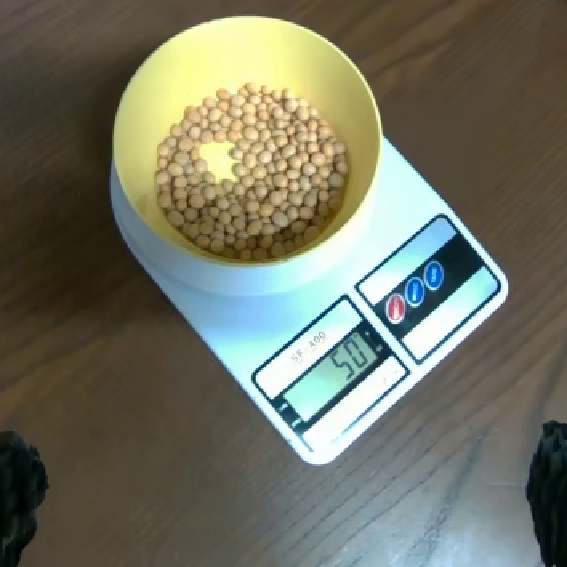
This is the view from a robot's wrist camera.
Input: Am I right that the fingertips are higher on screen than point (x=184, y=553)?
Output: Yes.
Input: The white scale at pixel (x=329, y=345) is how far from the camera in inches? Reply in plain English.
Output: The camera is separated from the white scale by 11 inches.
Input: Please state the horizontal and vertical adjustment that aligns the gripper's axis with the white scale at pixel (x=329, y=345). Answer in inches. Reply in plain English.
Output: The sideways and vertical offset from the gripper's axis to the white scale at pixel (x=329, y=345) is 1 inch to the right and 3 inches down.
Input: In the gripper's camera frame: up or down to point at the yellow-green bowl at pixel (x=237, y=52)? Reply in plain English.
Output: For the fingers to point right at the yellow-green bowl, the wrist-cam view says move up.
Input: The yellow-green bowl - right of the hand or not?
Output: no
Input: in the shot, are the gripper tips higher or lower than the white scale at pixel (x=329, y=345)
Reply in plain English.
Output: In the shot, the gripper tips appear lower than the white scale at pixel (x=329, y=345).
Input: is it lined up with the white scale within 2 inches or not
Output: no
